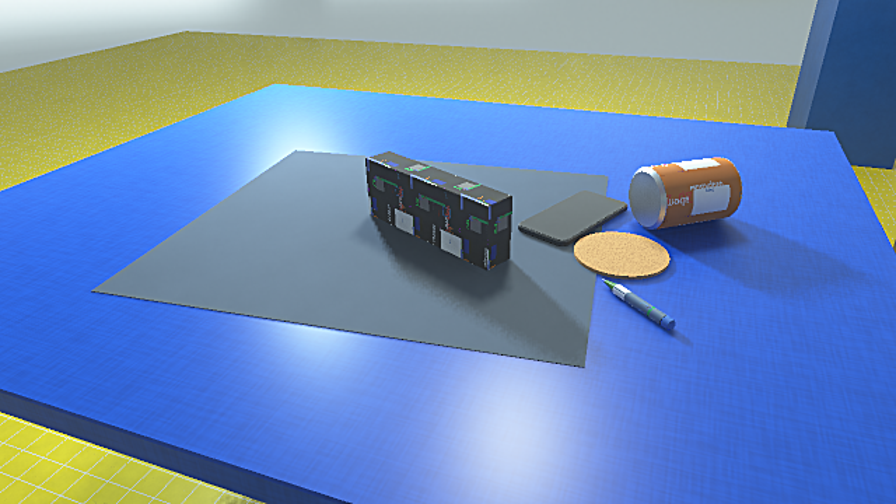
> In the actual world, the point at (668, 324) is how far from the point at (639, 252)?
0.140 meters
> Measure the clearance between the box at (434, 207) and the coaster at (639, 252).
0.071 meters
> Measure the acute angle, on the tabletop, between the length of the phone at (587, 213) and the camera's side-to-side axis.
46°
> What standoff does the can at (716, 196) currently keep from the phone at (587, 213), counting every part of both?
0.013 meters
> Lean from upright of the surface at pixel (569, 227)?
90°
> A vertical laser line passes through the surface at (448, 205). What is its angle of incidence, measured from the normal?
90°
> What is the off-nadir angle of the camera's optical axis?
62°
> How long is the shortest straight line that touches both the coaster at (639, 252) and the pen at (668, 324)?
0.014 meters
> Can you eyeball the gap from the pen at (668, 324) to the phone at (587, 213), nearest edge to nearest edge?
0.082 meters
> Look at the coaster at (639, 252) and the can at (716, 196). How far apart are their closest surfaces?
0.020 meters
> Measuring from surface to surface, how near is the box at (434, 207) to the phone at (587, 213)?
0.057 meters
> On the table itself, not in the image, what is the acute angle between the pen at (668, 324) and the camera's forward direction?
28°
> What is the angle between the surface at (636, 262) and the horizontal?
0°
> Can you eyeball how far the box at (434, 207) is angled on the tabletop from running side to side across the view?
46°
